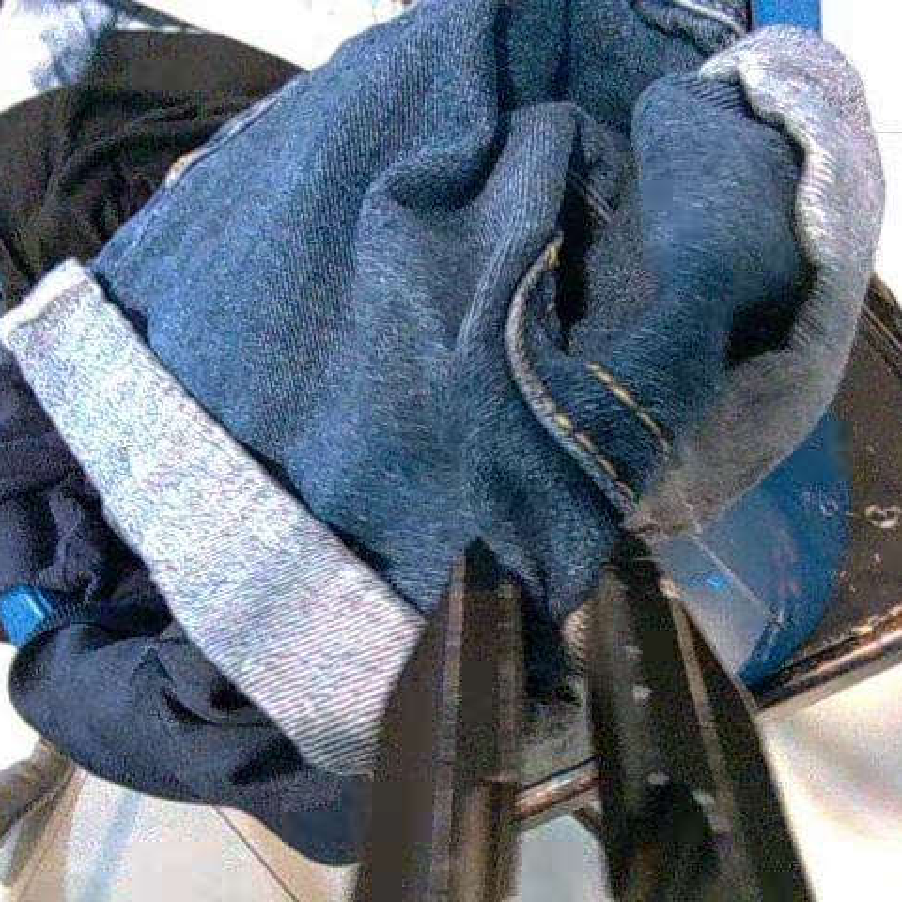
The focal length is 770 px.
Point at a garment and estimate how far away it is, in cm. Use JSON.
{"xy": [376, 339], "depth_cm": 12.1}
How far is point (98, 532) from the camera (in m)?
0.208
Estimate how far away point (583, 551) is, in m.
0.087
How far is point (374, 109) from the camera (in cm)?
14.7
